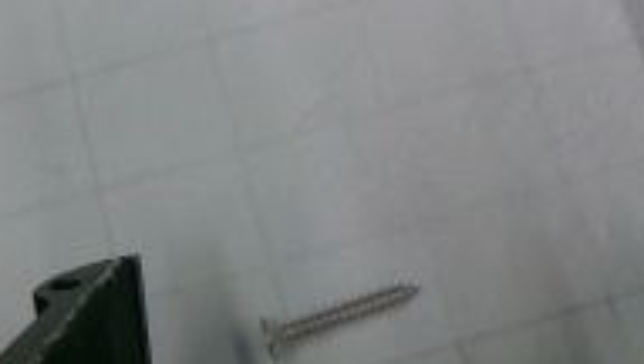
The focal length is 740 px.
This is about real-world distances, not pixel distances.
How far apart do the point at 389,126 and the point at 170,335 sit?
1.89 inches

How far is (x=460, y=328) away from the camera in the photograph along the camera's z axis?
0.363ft

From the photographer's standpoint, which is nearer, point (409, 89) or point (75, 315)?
point (75, 315)

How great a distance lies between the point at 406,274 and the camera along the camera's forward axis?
4.47 inches

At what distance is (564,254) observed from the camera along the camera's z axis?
113 millimetres

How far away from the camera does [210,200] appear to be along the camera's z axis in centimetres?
11.9

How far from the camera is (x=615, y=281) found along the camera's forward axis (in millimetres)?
111

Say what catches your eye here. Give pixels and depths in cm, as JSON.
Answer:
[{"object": "counter", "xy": [399, 65], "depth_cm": 12.3}, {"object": "screw", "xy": [342, 318], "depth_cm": 11.2}]

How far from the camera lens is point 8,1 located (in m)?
0.13

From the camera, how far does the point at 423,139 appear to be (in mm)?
119

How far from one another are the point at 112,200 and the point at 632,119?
85mm

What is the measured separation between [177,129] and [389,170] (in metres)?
0.04

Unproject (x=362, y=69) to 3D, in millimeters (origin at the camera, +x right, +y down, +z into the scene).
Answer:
(7, -18, 123)

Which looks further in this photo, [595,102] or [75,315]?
[595,102]

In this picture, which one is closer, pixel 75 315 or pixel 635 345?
pixel 75 315

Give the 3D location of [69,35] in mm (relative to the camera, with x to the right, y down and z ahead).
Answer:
(-42, -24, 128)

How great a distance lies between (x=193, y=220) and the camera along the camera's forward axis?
4.65 inches

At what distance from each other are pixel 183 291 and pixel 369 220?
31 millimetres
